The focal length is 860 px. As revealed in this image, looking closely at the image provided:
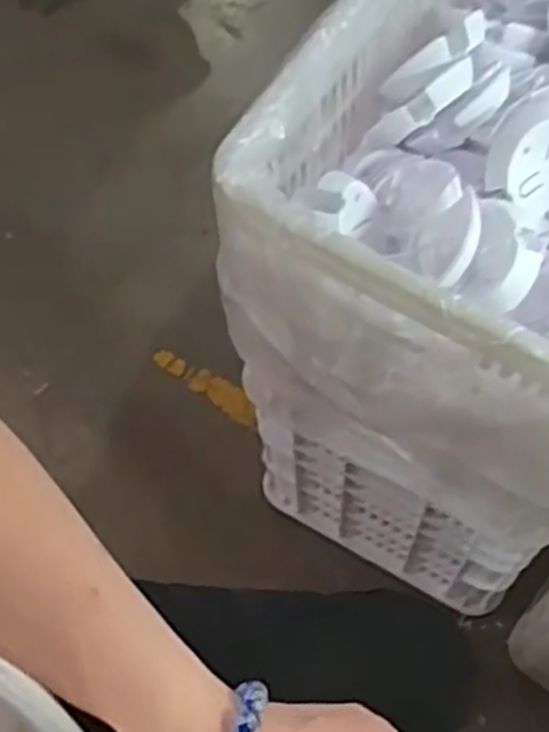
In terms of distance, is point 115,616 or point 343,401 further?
point 343,401

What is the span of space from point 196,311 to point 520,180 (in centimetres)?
74.4

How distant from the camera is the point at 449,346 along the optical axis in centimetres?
63.4

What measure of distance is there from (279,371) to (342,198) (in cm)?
17.9

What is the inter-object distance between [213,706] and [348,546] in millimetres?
818

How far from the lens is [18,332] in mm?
1474

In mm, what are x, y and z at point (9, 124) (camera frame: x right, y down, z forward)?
(-390, -346, 1410)

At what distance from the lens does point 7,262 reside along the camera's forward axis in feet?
4.800

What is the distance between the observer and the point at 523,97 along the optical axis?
0.784 meters

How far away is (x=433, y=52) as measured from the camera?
0.761m

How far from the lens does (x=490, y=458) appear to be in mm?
683

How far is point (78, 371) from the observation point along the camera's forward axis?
56.85 inches

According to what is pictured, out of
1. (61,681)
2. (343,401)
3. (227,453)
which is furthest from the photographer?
(227,453)

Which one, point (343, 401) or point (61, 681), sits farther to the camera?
point (343, 401)

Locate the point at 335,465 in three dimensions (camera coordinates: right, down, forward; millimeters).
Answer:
(68, 112, 941)

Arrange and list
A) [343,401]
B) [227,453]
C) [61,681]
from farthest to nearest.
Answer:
[227,453]
[343,401]
[61,681]

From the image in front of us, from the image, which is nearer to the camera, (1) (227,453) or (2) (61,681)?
(2) (61,681)

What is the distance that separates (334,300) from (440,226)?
0.348 feet

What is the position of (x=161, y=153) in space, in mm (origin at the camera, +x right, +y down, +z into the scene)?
(-162, -301, 1362)

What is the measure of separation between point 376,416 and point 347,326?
0.076 m

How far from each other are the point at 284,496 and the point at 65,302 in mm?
545

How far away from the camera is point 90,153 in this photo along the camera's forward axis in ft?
4.587

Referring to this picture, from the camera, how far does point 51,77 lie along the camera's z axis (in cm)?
160.5
